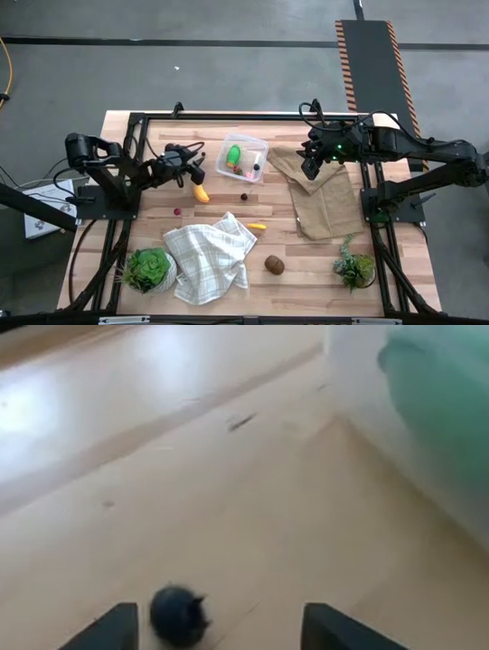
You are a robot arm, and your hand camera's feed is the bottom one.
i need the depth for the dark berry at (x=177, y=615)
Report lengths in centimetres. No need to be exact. 14
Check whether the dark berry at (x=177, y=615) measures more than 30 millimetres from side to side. no
